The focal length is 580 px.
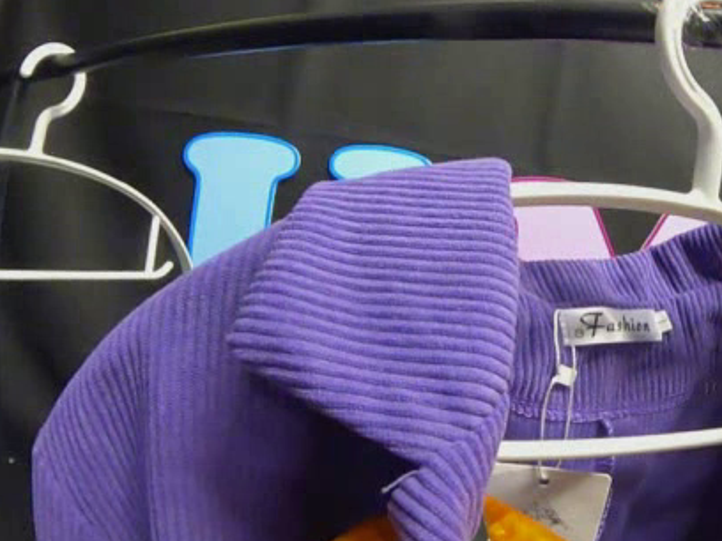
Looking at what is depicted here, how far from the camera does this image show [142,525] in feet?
0.473

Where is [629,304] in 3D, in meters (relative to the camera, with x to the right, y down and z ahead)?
(0.107, 0.017, 0.208)

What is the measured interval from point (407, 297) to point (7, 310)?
2.680 feet

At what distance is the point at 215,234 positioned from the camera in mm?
691

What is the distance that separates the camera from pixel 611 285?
21.4 cm

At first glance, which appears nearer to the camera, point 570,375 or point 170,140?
point 570,375

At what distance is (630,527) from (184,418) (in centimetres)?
18.4

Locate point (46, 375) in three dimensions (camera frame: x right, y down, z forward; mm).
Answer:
(-455, 176, 713)

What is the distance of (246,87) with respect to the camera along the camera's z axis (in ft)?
2.256

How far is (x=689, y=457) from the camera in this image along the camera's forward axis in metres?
0.192

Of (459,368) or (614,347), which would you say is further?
(614,347)

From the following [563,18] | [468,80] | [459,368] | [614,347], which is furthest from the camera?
[468,80]

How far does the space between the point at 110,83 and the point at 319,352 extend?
0.774 m

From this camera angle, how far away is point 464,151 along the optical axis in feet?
2.122

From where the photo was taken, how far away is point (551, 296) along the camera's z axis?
20.9cm

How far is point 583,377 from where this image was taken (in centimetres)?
20.0

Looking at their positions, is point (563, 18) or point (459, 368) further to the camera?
point (563, 18)

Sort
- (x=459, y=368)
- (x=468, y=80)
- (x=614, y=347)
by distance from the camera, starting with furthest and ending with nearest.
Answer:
(x=468, y=80), (x=614, y=347), (x=459, y=368)

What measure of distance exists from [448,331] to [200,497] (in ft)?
0.290

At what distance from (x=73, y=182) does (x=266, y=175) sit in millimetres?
291

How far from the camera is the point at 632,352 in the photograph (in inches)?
7.93

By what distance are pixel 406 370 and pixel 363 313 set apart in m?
0.015

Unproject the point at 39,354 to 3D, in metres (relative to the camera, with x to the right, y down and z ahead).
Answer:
(-0.466, 0.143, 0.715)
